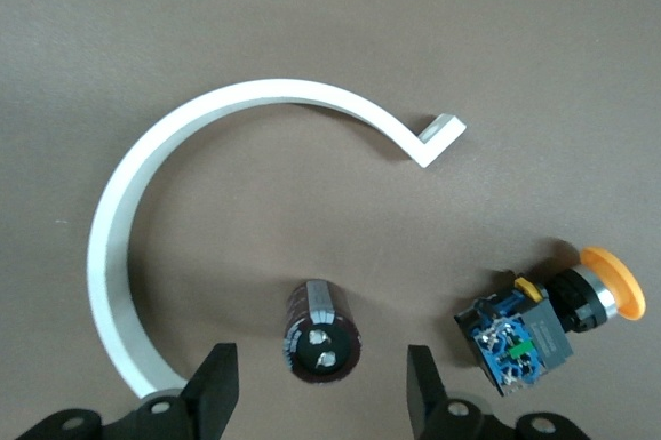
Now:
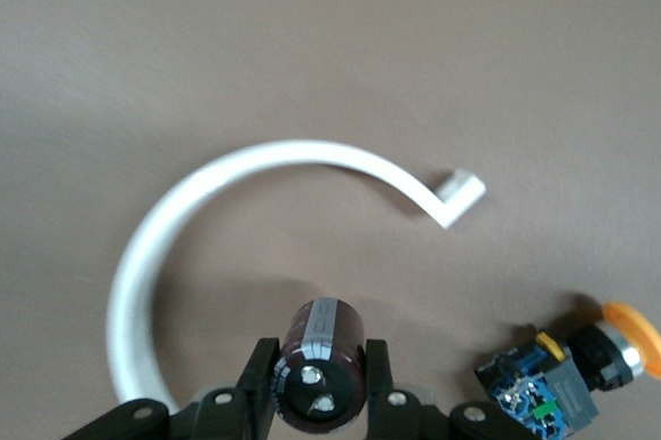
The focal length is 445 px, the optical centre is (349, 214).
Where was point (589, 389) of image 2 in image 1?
[564, 329]
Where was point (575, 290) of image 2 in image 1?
[554, 236]
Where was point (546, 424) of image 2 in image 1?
[521, 364]
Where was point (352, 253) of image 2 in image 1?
[333, 197]
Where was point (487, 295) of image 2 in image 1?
[467, 241]
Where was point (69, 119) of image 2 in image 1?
[34, 56]
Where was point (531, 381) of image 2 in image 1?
[508, 321]
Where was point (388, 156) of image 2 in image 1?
[368, 98]
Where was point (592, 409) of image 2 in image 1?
[567, 349]
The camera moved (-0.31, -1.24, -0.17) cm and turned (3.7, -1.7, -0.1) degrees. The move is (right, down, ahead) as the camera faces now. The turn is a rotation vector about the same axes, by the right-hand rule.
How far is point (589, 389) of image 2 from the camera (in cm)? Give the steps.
Same point in image 1: (564, 329)
Lens distortion: small
Corrected for the turn = (564, 329) rotated by (-3.7, 1.7, 0.1) degrees = (585, 363)
Parallax in y = 363 − 389 = -26 px
Pixels from centre = 363 − 214 = 149 px
Depth = (focal length × move down − pixels from centre × move ahead) ÷ parallax = (445 × (-1.24) − 149 × (-0.17)) ÷ (-26) = (-551.8 − (-25.33)) ÷ (-26) = -526.47 ÷ (-26) = 20.2 cm
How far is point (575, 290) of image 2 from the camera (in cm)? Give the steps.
Same point in image 1: (554, 236)
Lens distortion: small
Corrected for the turn = (554, 236) rotated by (-3.7, 1.7, 0.1) degrees = (571, 266)
Parallax in y = 266 − 290 = -24 px
Pixels from centre = 266 − 214 = 52 px
Depth = (focal length × move down − pixels from centre × move ahead) ÷ parallax = (445 × (-1.24) − 52 × (-0.17)) ÷ (-24) = (-551.8 − (-8.84)) ÷ (-24) = -542.96 ÷ (-24) = 22.6 cm
